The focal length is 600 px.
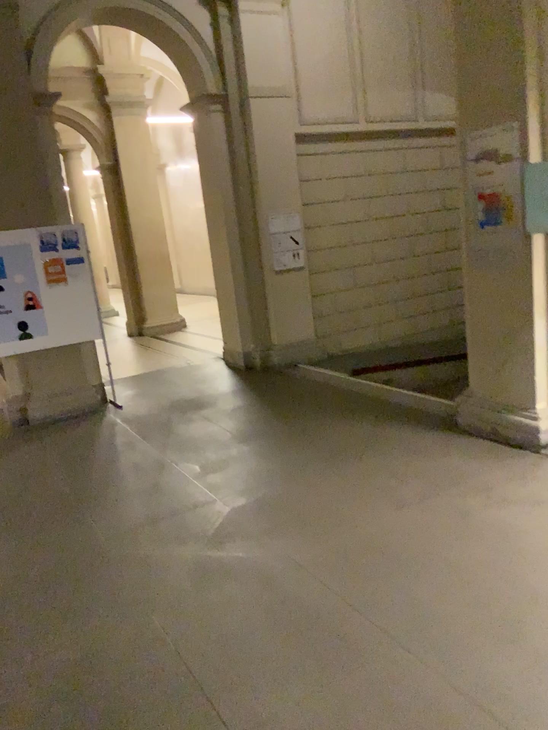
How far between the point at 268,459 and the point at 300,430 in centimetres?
58

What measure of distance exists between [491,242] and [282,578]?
2.59 metres

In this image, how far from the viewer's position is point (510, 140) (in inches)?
147

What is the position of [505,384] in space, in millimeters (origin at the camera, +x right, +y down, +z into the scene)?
(1612, 194, 4195)

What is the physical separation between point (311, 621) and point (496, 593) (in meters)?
0.80

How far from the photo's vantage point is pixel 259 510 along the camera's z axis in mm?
3627

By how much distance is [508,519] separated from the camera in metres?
3.18

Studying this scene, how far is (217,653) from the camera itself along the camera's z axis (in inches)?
94.6

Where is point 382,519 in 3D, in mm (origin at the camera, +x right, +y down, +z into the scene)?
(605, 894, 3334)

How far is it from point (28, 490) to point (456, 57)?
4206 millimetres

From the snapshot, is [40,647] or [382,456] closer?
[40,647]

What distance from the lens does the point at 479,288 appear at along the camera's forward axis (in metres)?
4.25

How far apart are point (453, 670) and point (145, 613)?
53.2 inches

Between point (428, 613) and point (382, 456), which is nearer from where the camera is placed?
point (428, 613)

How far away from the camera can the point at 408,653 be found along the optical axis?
2275mm

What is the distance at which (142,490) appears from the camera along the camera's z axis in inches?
162

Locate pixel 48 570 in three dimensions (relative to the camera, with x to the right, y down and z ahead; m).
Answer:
(-1.20, 1.14, 3.23)

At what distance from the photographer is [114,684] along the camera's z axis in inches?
90.7

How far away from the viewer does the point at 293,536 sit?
3.27 meters

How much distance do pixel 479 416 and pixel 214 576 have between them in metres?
2.39
